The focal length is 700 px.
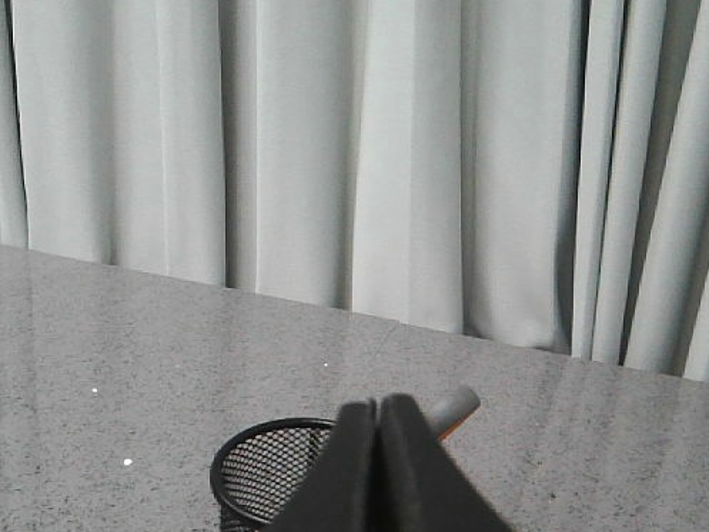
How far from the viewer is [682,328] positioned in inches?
28.67

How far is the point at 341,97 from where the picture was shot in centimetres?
74.9

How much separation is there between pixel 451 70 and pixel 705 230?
302 mm

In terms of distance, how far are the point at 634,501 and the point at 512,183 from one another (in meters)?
0.348

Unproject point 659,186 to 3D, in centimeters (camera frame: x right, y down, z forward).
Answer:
(30.5, -8.0, 68.8)

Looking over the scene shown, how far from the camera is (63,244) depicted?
0.889 meters

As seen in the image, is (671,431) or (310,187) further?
(310,187)

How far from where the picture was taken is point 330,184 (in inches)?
30.40

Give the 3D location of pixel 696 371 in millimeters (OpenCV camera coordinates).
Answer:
(353, 109, 712)

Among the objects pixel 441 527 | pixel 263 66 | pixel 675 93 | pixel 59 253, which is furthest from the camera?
pixel 59 253

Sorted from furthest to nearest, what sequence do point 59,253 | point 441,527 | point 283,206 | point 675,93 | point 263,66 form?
point 59,253, point 283,206, point 263,66, point 675,93, point 441,527

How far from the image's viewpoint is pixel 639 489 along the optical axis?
0.506 metres

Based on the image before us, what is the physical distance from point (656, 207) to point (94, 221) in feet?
2.109

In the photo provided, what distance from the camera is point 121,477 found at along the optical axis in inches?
18.89

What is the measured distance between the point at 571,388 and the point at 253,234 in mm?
391

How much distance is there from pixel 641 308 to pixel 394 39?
0.376m

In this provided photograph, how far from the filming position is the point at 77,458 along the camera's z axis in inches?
19.53

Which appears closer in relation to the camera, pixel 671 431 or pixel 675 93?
pixel 671 431

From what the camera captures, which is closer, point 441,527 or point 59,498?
point 441,527

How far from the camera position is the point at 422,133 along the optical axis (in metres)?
0.700

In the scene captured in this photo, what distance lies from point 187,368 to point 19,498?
19.8 cm

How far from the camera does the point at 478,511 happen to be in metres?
0.079

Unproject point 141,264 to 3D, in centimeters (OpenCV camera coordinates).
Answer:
(-26.1, -0.2, 87.3)
